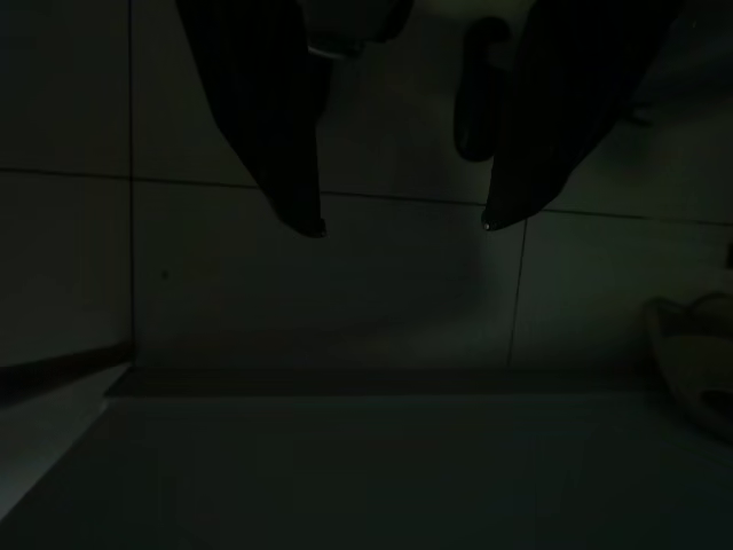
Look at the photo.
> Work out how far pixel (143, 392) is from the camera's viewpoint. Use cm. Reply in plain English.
I'd say 58.4 cm.
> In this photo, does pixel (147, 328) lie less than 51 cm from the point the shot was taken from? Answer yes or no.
no
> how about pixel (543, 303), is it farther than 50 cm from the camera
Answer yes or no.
yes
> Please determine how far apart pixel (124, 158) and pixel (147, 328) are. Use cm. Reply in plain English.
23.4 cm or so.
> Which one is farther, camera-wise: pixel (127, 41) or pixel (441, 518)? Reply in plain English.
Pixel (127, 41), I'd say.
